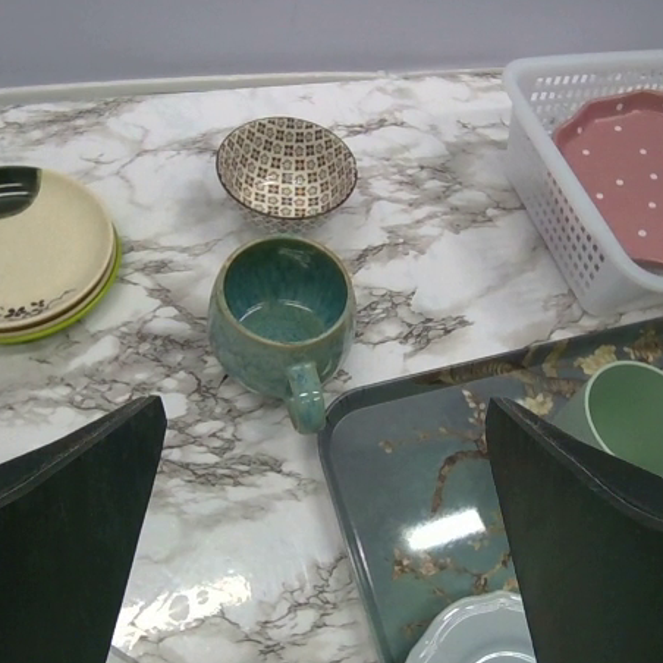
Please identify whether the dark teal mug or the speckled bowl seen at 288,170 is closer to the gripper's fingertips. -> the dark teal mug
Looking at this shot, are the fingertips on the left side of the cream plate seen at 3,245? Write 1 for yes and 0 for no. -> 0
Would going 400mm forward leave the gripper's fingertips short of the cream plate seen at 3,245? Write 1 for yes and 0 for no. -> 0
